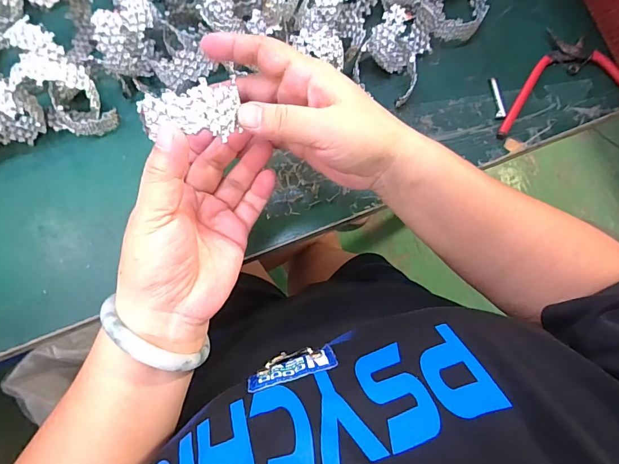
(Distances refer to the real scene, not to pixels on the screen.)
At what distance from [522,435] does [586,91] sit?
1.155 ft

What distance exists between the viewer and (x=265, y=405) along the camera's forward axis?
0.701 ft

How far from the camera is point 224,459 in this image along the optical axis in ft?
0.629

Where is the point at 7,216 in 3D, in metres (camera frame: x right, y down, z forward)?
(-0.253, -0.013, 0.347)

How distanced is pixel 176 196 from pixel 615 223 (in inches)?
50.90

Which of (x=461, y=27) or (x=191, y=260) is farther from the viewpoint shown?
(x=461, y=27)

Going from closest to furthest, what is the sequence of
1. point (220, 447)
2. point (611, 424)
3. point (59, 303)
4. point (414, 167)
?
point (611, 424) < point (220, 447) < point (414, 167) < point (59, 303)

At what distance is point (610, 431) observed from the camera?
0.156 meters

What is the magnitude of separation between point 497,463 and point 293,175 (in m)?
0.259

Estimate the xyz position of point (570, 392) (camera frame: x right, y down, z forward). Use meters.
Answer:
(0.120, 0.074, 0.176)

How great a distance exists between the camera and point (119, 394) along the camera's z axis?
0.227 m

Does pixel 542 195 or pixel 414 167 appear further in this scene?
pixel 542 195

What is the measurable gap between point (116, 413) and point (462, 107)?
0.366 m

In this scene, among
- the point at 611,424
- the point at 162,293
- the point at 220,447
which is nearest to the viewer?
the point at 611,424

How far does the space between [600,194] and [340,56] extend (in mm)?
1106

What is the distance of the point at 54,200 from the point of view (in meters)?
0.353

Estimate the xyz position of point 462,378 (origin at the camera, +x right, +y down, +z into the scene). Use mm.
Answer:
(76, 73, 195)

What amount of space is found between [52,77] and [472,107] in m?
0.356

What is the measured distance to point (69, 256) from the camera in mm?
340

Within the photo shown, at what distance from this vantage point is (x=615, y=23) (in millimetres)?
354

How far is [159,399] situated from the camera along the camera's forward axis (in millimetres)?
238

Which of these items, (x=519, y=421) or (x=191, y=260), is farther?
(x=191, y=260)

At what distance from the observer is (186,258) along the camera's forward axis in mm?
223
